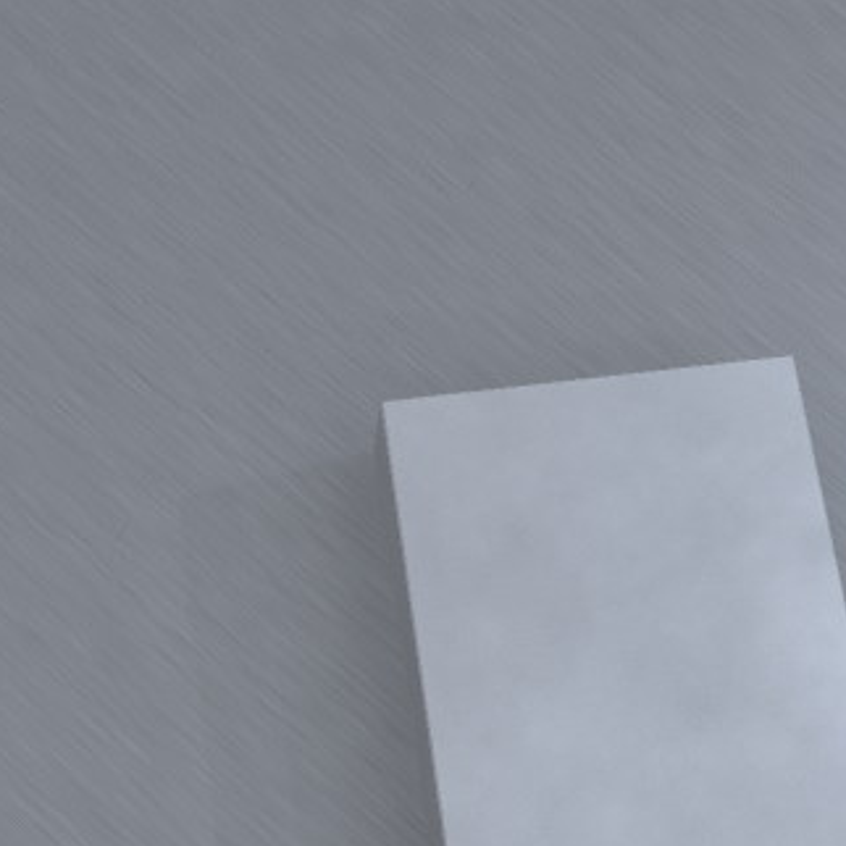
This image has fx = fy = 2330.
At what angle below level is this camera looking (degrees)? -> 70 deg.
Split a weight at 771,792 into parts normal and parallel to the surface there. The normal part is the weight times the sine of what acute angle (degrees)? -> 90 deg.
